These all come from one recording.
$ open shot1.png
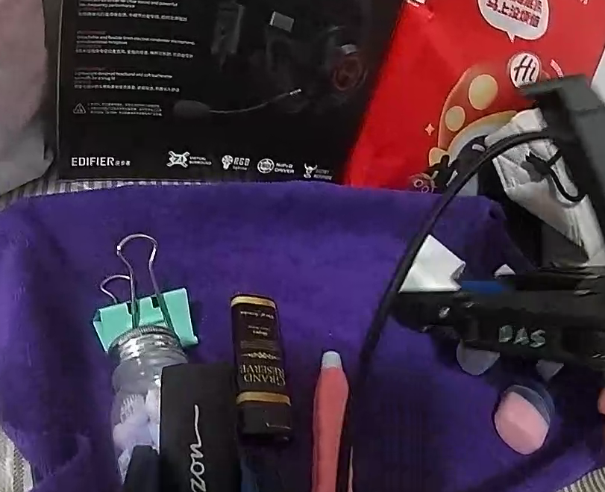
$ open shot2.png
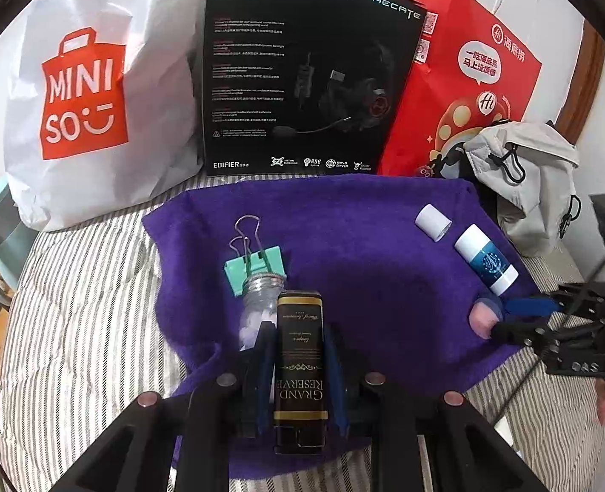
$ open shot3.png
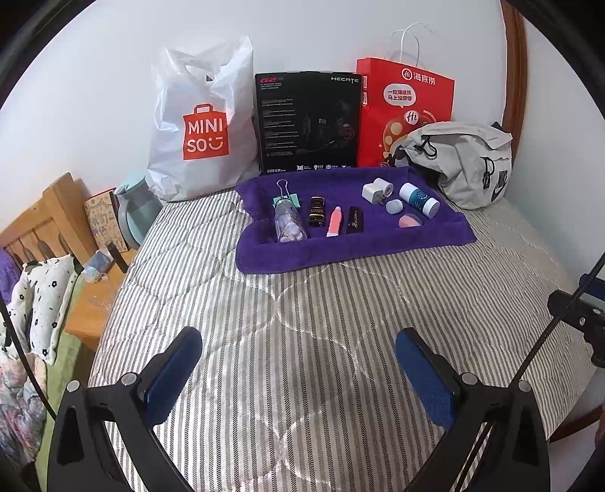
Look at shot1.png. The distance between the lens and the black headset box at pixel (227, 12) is 25 centimetres.
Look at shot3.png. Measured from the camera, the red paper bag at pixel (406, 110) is 37 centimetres away.
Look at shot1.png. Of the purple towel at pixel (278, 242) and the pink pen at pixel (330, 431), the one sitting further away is the purple towel.
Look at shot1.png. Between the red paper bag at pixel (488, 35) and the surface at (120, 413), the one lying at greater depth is the red paper bag at pixel (488, 35).
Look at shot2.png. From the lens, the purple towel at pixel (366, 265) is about 22 centimetres away.
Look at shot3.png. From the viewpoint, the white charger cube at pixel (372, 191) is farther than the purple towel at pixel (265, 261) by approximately 10 centimetres.
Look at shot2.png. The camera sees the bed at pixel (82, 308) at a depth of 15 centimetres.
